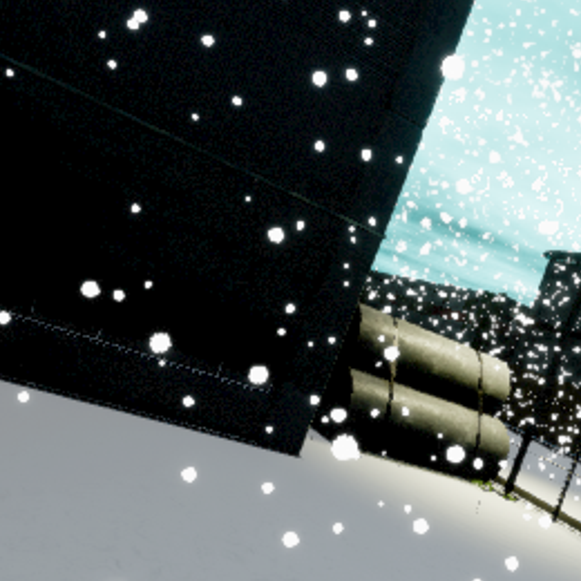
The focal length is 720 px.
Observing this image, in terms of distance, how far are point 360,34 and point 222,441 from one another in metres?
8.70

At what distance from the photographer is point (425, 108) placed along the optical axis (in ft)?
50.8

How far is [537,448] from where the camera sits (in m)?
46.0

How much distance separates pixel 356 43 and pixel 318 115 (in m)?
1.70

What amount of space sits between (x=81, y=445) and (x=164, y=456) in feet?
4.44

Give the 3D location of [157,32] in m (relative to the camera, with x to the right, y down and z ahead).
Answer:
(-2.17, -4.55, 14.04)

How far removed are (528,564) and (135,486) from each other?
24.1 ft

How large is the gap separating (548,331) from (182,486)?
168ft

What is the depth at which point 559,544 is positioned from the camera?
15.3 metres

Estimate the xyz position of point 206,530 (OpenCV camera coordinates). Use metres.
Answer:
(-0.95, 2.98, 9.04)

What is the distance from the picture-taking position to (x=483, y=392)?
68.3 feet

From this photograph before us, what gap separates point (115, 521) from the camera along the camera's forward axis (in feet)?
27.7

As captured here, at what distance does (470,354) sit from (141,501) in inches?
540

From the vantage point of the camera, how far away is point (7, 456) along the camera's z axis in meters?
9.58

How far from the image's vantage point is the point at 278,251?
15.1 m

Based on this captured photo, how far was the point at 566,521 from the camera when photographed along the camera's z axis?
1910 centimetres

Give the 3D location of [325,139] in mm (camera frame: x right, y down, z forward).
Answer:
(848, -3043, 15132)

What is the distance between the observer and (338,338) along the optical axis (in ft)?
50.5
